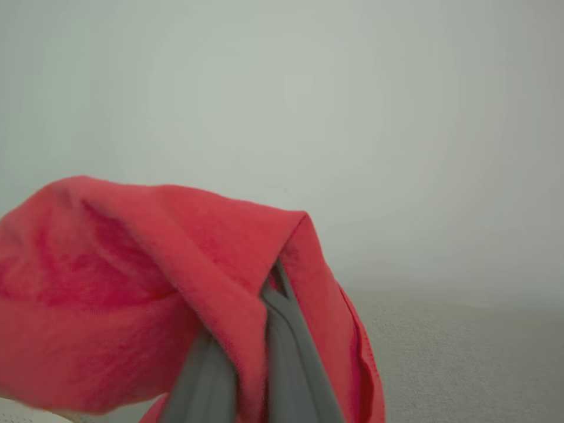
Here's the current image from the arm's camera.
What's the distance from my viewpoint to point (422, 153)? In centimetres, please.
It's roughly 61.0 cm from the lens.
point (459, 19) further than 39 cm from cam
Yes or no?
yes
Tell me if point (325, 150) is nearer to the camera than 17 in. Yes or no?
no
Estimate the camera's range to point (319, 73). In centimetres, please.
It's 57.6 cm away.
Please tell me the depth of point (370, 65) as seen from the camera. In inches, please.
I'd say 22.2 in.
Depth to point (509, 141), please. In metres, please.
Somewhere near 0.588 m.
